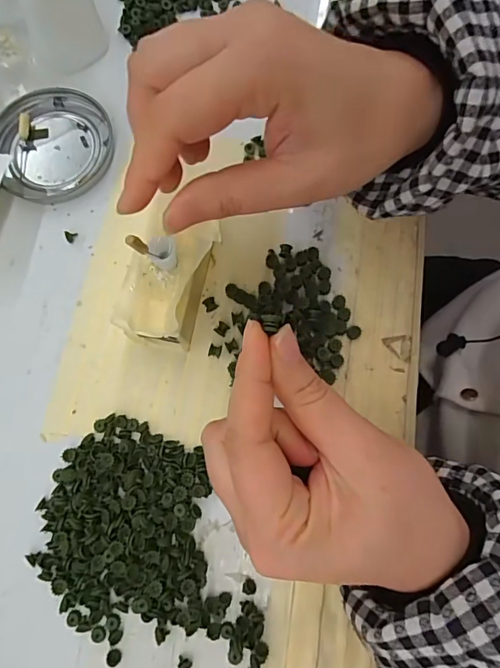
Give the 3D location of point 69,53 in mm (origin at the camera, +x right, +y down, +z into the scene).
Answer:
(-120, -186, 290)

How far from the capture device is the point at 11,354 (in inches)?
10.16

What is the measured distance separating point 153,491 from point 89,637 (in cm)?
7.4

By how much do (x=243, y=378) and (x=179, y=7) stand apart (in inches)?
11.39

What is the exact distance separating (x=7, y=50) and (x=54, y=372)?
0.21 m

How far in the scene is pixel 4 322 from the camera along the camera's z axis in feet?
0.86

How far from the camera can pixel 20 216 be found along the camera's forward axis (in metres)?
0.27

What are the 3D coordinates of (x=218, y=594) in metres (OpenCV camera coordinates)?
(-0.016, 0.129, 0.226)

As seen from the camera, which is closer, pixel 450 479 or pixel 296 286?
pixel 450 479

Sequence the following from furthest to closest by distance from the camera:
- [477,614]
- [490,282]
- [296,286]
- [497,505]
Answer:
[490,282]
[296,286]
[497,505]
[477,614]

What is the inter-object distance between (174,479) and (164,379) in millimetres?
54

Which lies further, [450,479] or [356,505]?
[450,479]

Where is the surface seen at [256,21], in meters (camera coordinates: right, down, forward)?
(0.002, -0.105, 0.147)

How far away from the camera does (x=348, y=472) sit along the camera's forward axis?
0.16 meters

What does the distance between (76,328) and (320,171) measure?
16.7cm

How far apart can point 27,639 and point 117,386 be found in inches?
5.12

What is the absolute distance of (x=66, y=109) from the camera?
0.973ft

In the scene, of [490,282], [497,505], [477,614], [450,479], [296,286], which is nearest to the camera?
[477,614]

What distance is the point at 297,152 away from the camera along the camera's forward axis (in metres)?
0.17

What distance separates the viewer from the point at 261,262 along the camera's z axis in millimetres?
267

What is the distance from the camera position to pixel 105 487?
233mm

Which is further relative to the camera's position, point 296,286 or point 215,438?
point 296,286

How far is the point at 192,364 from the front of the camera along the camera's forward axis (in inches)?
9.96
